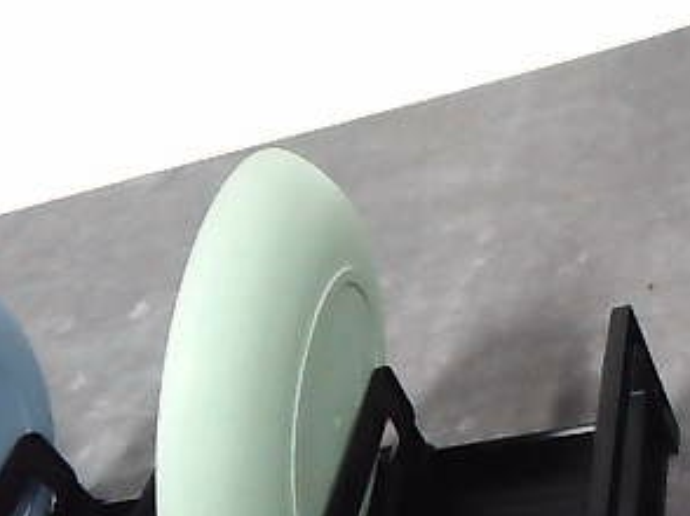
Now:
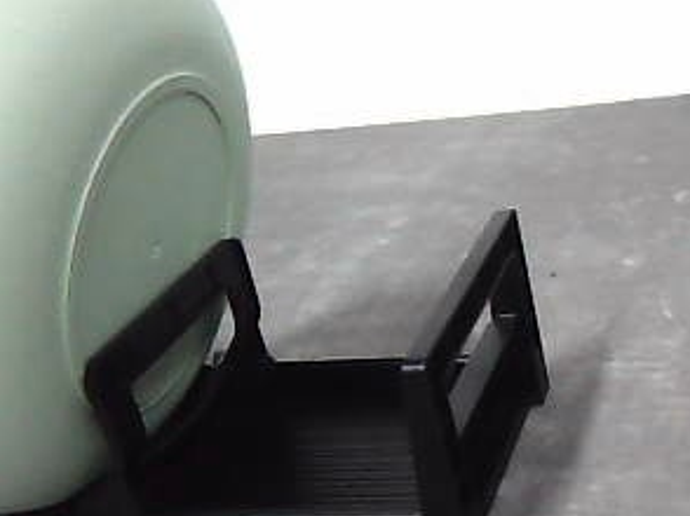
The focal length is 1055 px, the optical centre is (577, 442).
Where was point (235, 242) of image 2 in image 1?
[386, 369]
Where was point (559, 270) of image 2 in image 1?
[656, 281]
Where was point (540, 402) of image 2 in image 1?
[676, 451]
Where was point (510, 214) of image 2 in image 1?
[626, 311]
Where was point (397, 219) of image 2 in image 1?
[484, 231]
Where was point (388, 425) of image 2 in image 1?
[548, 498]
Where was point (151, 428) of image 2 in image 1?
out of view
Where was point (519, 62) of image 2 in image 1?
[557, 12]
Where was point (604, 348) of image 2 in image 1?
out of view
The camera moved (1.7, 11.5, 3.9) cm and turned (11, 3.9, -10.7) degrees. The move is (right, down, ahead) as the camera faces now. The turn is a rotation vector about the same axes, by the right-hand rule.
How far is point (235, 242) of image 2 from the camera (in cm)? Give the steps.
Match in image 1: (386, 369)
Lens distortion: small
Corrected for the turn = (386, 369) rotated by (-11, -3.9, 10.7) degrees = (309, 530)
Parallax in y = 530 - 242 = 288 px
Pixels from centre = 530 - 442 = 88 px
Depth = (focal length · move down - pixels from centre · move ahead) / parallax = (1055 · 11.5 - 88 · 3.9) / 288 = (12132.5 - 343.2) / 288 = 11789.3 / 288 = 40.9 cm
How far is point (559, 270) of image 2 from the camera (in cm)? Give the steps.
Match in image 1: (656, 281)
Lens distortion: small
Corrected for the turn = (656, 281) rotated by (-11, -3.9, 10.7) degrees = (593, 494)
Parallax in y = 494 - 270 = 224 px
Pixels from centre = 494 - 442 = 52 px
Depth = (focal length · move down - pixels from centre · move ahead) / parallax = (1055 · 11.5 - 52 · 3.9) / 224 = (12132.5 - 202.8) / 224 = 11929.7 / 224 = 53.3 cm
